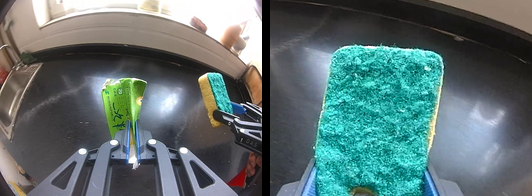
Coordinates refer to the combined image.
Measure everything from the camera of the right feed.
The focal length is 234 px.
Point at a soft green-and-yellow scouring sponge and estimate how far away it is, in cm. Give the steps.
Location: (380, 138)
Endpoints: (316, 131), (431, 146)
Apparent span = √((431 − 316)² + (146 − 131)²) = 116 px
Actual span ≈ 5.5 cm
Depth = focal length × actual span / apparent span = 234 × 5.5 / 116 = 11.1 cm
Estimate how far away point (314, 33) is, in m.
0.35
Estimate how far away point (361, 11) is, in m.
0.36
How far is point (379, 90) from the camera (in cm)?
11.1
